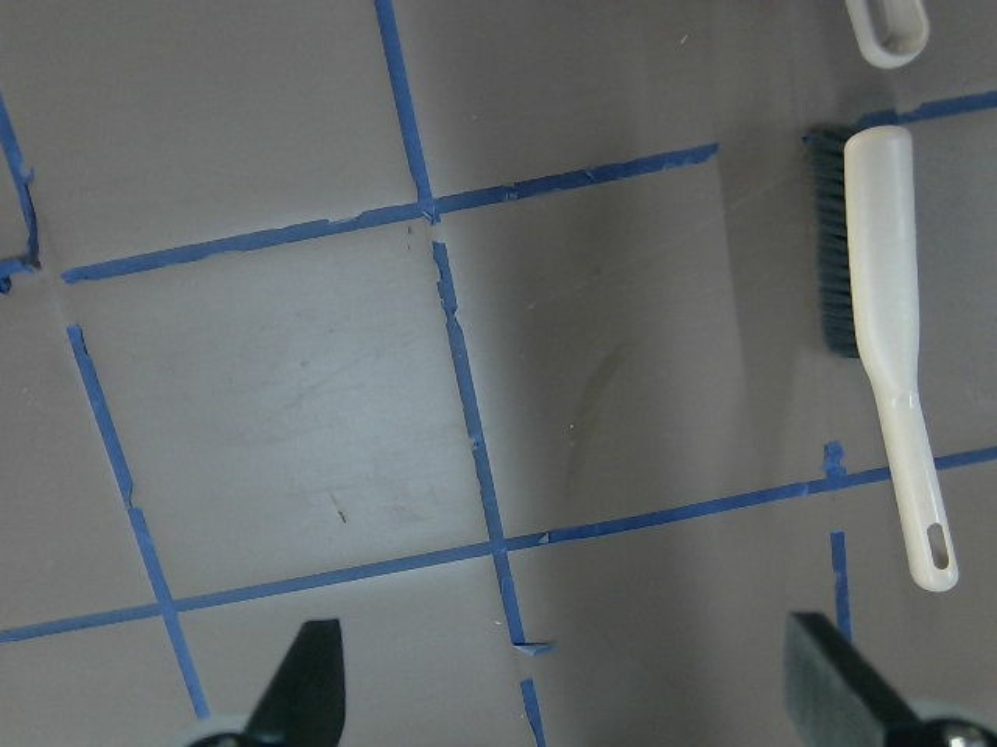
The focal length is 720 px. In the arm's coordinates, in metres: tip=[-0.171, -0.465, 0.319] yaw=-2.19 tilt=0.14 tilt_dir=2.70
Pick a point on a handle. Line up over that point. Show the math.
Handle: at (891, 47)
Going straight down, the gripper lands at: (508, 342)
Error right in the picture ≈ 0.230 m
Error up in the picture ≈ 0.180 m
Picture right, in the arm's axes = (cos(yaw), sin(yaw)) = (cos(-2.19), sin(-2.19)) = (-0.580, -0.814)
Picture up, in the arm's axes = (-sin(yaw), cos(yaw)) = (0.814, -0.580)
Move = error right · picture right + error up · picture up = 0.230 · (-0.580, -0.814) + 0.180 · (0.814, -0.580) = (0.013, -0.292) m
Goal = tip + move = (-0.171, -0.465) + (0.013, -0.292) = (-0.158, -0.757) m
Distance to move = √(0.013² + (-0.292)²) = 0.292 m
Already lined up (within 0.02 m)? 0.292 ≥ 0.02, so no
